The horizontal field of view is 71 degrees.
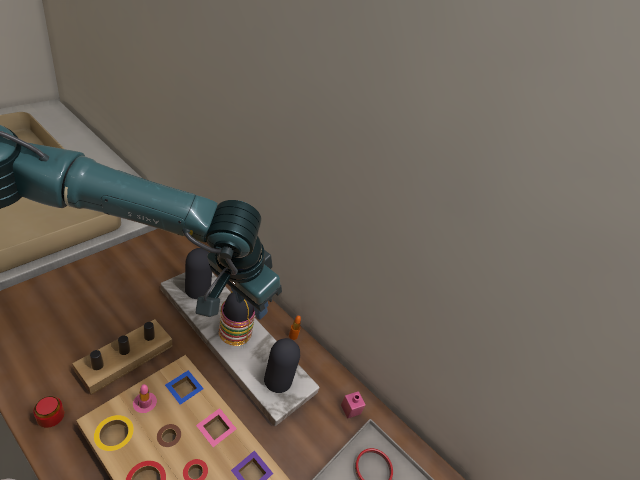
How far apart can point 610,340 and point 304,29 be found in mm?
599

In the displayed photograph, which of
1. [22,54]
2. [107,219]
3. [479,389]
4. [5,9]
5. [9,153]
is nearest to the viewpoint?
[9,153]

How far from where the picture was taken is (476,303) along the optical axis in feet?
2.170

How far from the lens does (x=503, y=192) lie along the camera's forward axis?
1.869 ft

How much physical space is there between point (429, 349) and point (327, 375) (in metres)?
0.240

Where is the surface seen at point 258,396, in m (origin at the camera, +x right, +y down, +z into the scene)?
(-0.111, 0.284, 0.816)

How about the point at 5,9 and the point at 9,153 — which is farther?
the point at 5,9

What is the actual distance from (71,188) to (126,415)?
41.0 cm

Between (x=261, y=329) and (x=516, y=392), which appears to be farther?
(x=261, y=329)

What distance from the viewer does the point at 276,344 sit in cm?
78.1

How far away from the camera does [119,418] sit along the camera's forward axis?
28.93 inches

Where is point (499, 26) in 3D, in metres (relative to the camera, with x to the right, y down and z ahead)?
(0.200, -0.237, 0.500)

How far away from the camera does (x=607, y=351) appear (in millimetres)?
556

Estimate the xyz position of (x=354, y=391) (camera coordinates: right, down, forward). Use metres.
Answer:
(0.068, 0.300, 0.892)

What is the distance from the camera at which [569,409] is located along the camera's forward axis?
62.2cm

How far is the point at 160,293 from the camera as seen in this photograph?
3.189 feet

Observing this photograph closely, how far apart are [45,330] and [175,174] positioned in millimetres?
468

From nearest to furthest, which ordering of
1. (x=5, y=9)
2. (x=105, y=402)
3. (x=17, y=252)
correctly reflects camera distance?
(x=105, y=402)
(x=17, y=252)
(x=5, y=9)

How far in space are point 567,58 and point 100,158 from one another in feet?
3.932

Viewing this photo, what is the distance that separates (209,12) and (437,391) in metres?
0.793

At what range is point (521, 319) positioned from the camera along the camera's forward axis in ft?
2.036

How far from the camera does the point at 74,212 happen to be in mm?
1092
